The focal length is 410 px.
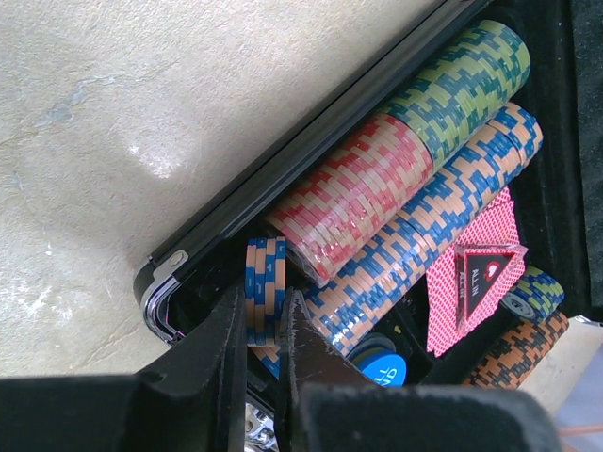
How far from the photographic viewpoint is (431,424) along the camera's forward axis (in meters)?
0.032

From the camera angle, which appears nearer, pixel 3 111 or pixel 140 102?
pixel 3 111

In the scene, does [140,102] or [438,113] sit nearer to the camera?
[140,102]

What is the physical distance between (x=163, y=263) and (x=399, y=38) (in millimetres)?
139

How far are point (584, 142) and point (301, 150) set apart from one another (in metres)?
0.187

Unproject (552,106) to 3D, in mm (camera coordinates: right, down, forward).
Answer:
(131, -62, 215)

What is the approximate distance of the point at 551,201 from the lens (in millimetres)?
254

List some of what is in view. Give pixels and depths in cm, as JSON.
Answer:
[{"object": "case", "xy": [306, 155], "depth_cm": 14.7}, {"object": "pink cards", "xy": [497, 218], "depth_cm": 24.9}]

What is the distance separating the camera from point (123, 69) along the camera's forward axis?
138 millimetres

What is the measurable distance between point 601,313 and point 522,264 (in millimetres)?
112

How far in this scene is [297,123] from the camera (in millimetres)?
169

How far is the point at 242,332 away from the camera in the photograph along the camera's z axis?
0.322 feet

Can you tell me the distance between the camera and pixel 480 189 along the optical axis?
0.195 meters

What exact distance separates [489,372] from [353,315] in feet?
0.615

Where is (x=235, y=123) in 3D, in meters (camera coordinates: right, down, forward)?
(-0.028, -0.042, 0.167)

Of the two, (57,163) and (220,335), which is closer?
(220,335)

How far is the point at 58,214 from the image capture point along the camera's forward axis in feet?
0.468

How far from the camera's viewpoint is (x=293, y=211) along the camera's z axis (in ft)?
0.512
